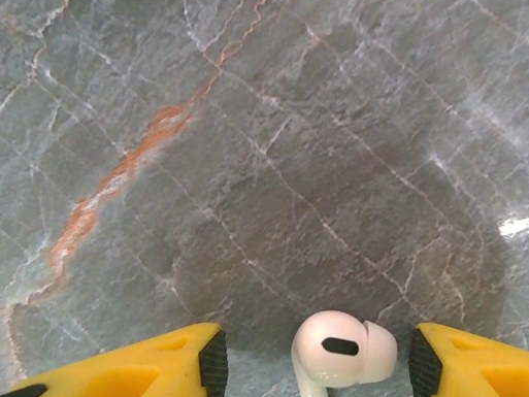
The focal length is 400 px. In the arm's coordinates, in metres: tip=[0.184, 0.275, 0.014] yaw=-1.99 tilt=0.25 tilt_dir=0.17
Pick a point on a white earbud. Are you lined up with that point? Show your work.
White earbud: at (339, 351)
Spot straight below the gripper: (319, 341)
Error right in the image ≈ 0.006 m
Error up in the image ≈ 0.005 m (measured parallel to the ground, though from here the point appears below the landing spot)
Image right, in the arm's axes = (cos(yaw), sin(yaw)) = (cos(-1.99), sin(-1.99)) = (-0.407, -0.913)
Image up, in the arm's axes = (-sin(yaw), cos(yaw)) = (0.913, -0.407)
Move = error right × image right + error up × image up = 0.006 × (-0.407, -0.913) + 0.005 × (0.913, -0.407) = (0.002, -0.008) m
Target = tip + move = (0.184, 0.275) + (0.002, -0.008) = (0.186, 0.267) m
Distance to move = √(0.002² + (-0.008)²) = 0.008 m
Lined up (within 0.02 m)? 0.008 < 0.02, so yes
